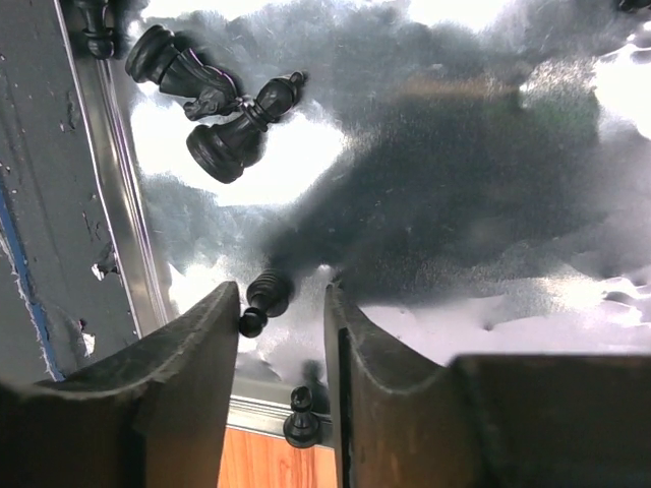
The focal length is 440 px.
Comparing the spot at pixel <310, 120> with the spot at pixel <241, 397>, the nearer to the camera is the spot at pixel <310, 120>.
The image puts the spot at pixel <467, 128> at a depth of 0.12m.
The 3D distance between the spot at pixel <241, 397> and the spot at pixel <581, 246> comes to 0.14m.
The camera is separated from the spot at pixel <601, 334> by 0.14m.
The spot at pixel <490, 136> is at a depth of 0.12m.
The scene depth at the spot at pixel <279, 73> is 0.13m.
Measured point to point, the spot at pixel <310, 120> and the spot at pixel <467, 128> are 0.04m apart.
